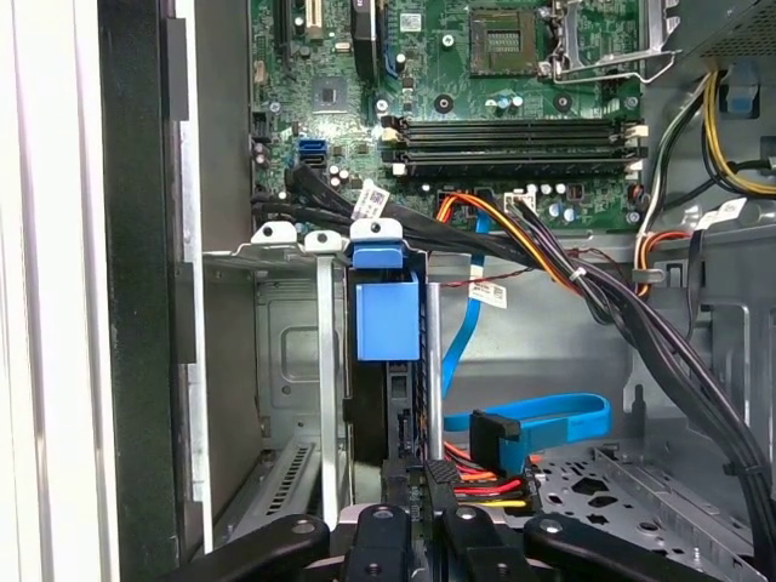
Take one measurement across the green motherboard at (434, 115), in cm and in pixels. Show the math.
Physical size ≈ 24.2 cm
Opposite edges: (254, 115), (639, 115)
Size in pixels = 639 - 254 = 385 px
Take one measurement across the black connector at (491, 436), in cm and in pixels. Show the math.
Physical size ≈ 2.0 cm
Opposite edges: (483, 465), (498, 415)
Size in pixels = sqrt((498 - 483)^2 + (465 - 415)^2) = 52 px
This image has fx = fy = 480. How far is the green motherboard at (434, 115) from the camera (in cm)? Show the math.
Depth = focal length * physical size / size in pixels = 480 * 24.2 / 385 = 30.2 cm
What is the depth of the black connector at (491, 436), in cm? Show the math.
Depth = focal length * physical size / size in pixels = 480 * 2.0 / 52 = 18.5 cm
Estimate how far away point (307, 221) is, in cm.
25.1
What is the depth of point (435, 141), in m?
0.294
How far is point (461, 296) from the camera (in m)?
0.322
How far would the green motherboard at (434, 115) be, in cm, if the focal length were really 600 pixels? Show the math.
Depth = focal length * physical size / size in pixels = 600 * 24.2 / 385 = 37.7 cm
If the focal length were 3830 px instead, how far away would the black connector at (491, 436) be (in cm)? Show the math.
Depth = focal length * physical size / size in pixels = 3830 * 2.0 / 52 = 147.3 cm
